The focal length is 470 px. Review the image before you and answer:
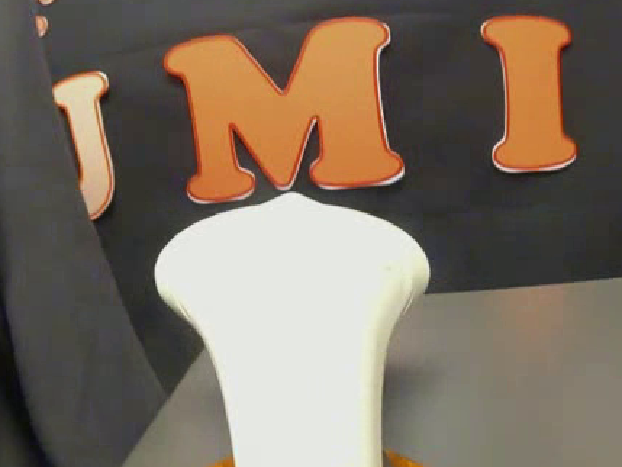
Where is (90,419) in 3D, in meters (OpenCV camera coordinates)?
(-0.114, 0.107, 0.206)

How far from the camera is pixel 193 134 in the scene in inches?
30.27

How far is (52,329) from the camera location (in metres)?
0.20

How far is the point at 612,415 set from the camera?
17.4cm

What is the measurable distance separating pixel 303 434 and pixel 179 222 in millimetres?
739

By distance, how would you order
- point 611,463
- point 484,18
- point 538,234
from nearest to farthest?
point 611,463 < point 484,18 < point 538,234

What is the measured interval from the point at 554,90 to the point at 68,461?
0.89 metres

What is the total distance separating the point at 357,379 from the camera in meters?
0.12

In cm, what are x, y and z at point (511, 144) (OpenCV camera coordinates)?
(34.8, -18.4, 76.9)

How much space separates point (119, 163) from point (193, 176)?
141mm

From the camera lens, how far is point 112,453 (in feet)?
0.70

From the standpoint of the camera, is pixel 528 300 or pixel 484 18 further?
pixel 484 18

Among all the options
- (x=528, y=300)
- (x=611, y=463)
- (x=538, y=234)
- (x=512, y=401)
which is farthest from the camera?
(x=538, y=234)

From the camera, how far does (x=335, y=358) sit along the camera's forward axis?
125mm

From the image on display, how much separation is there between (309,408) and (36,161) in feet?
0.57

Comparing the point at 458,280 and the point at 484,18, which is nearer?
the point at 484,18

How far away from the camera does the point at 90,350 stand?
8.49 inches

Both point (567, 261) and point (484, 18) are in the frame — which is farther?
point (567, 261)

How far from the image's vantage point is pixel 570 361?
0.23m

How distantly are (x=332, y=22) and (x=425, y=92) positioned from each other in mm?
204

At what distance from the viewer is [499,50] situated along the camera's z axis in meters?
0.72

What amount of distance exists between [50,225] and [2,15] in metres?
0.12

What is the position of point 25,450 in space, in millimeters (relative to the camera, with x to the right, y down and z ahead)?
(-138, 115, 174)
